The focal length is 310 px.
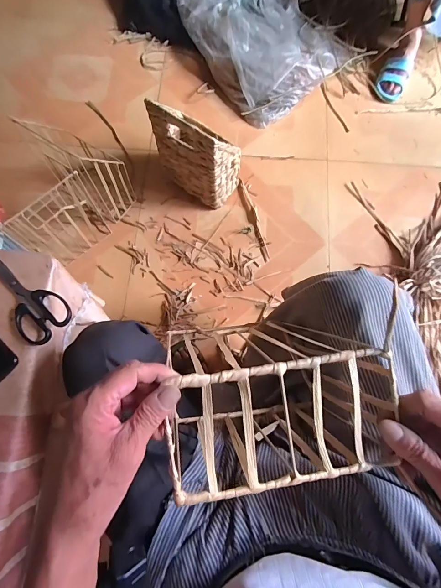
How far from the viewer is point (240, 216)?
990 mm

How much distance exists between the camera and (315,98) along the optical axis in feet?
3.642

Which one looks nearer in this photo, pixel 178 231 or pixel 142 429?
pixel 142 429

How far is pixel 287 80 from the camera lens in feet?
3.406

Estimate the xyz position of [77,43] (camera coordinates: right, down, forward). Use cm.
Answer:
(-54.6, -94.9, 115.8)

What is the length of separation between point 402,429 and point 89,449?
0.272m

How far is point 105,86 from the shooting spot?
1.110 metres

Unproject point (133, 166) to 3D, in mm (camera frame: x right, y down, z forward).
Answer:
(-292, -423, 1023)

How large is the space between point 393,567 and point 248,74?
3.993 feet

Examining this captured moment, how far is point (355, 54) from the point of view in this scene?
116.1 cm

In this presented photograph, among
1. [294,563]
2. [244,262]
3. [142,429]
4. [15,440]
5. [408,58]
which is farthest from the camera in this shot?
[408,58]

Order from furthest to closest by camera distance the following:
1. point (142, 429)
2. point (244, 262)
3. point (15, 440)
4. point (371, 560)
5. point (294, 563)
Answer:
point (244, 262) > point (15, 440) > point (371, 560) > point (294, 563) > point (142, 429)

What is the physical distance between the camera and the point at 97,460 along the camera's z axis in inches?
8.67

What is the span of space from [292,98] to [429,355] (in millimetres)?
902

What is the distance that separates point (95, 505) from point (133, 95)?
4.133 ft

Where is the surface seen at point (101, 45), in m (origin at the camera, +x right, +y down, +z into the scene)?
(-0.453, -0.934, 1.155)

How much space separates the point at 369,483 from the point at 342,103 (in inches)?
46.69

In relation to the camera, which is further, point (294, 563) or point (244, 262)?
point (244, 262)

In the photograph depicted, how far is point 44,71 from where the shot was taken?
1123 mm

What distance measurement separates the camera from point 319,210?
100.1cm

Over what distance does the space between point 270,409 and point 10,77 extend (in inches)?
56.38

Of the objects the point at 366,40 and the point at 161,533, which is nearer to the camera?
the point at 161,533

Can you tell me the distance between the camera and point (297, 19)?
1110 millimetres
